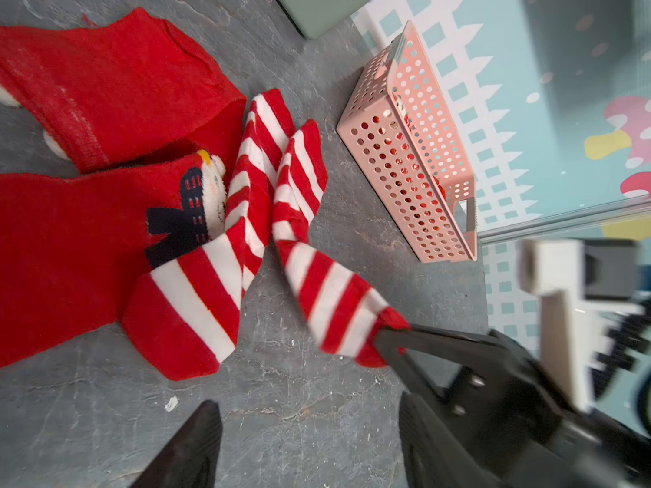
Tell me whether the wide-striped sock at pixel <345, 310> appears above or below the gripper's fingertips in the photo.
above

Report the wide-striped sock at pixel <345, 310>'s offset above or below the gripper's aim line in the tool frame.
down: 4.8 cm

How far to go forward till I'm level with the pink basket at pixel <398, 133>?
29.8 cm

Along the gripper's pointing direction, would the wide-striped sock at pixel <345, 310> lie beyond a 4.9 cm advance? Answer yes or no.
yes

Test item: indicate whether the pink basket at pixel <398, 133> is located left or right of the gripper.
right

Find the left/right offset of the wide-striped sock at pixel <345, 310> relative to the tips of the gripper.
right: 2.9 cm

